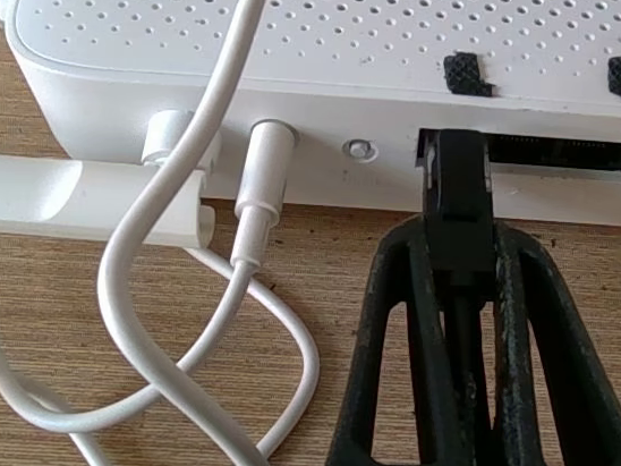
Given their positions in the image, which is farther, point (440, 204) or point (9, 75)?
point (9, 75)

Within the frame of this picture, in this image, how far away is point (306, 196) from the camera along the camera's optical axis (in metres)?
0.16

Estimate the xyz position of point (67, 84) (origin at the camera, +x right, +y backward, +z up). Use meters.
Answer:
(-0.044, -0.142, 0.027)

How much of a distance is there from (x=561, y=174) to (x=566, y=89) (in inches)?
0.70

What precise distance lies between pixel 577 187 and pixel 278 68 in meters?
0.06

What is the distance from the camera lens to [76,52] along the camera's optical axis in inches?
5.66

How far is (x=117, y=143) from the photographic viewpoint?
6.00 inches

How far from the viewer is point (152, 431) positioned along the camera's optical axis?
138 mm

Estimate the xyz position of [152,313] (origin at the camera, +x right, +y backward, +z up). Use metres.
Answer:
(-0.031, -0.153, -0.017)

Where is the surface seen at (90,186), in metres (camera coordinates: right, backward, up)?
(-0.039, -0.137, 0.008)

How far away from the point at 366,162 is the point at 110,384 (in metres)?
0.07

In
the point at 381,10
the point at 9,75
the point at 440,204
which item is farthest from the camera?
the point at 9,75

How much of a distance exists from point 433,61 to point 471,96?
1.1 centimetres

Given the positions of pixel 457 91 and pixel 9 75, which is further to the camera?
pixel 9 75

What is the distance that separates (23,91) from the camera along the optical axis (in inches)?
7.29

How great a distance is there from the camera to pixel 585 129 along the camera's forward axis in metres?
0.13

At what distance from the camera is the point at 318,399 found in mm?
141

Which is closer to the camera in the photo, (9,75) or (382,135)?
(382,135)

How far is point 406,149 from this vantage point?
143mm

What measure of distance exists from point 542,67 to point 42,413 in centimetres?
11.0

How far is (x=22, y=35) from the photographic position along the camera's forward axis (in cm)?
14.8

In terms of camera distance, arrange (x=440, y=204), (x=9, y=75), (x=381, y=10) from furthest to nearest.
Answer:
(x=9, y=75)
(x=381, y=10)
(x=440, y=204)

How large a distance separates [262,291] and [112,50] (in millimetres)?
53
